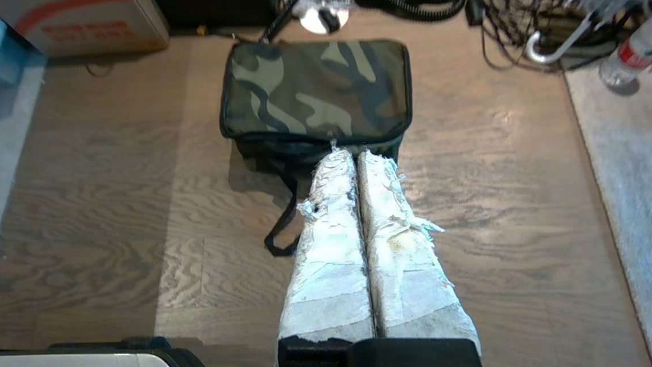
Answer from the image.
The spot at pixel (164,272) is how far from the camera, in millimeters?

roughly 700 millimeters

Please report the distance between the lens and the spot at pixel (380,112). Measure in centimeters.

roughly 60.2 centimeters

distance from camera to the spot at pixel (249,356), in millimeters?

roughly 640 millimeters

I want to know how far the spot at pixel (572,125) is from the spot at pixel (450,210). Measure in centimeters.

roughly 31.9 centimeters

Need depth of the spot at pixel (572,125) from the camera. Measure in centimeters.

roughly 75.0 centimeters

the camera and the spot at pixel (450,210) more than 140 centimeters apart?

nope

